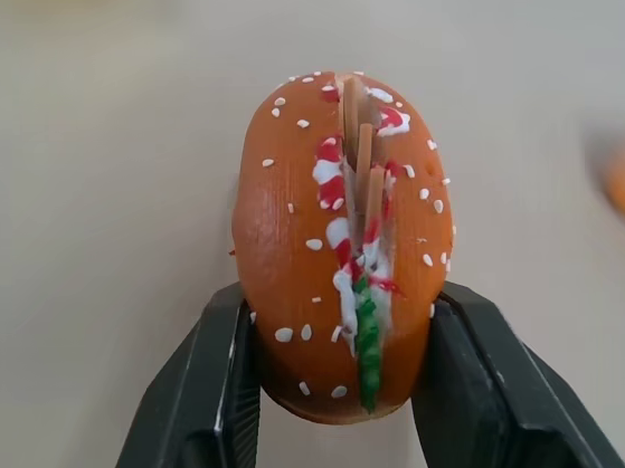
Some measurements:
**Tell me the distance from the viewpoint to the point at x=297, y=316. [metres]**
About 0.066 m.

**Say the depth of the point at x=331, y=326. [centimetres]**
About 6.5 cm.

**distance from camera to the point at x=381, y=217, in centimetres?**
About 7.1 cm.

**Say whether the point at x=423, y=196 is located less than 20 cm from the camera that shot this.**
Yes.

